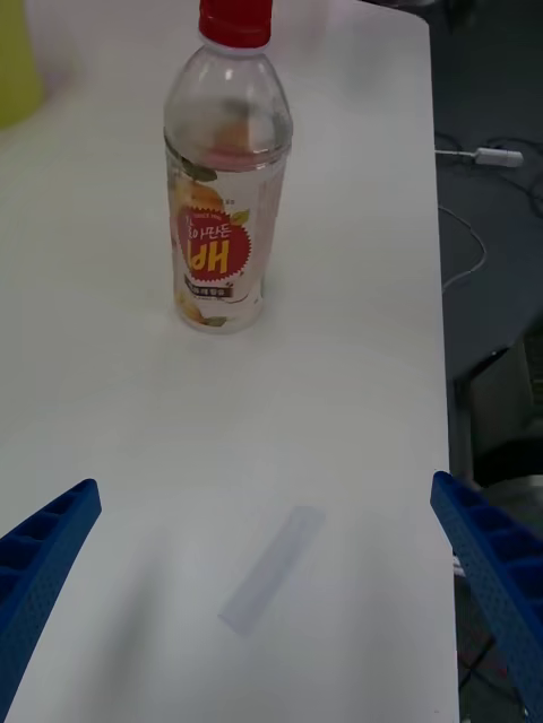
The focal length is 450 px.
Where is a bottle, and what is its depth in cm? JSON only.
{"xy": [223, 181], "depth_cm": 22.5}
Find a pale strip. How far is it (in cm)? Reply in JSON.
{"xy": [273, 568], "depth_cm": 25.5}
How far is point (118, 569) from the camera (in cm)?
24.4
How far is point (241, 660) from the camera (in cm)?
23.0
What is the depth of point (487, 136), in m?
2.125
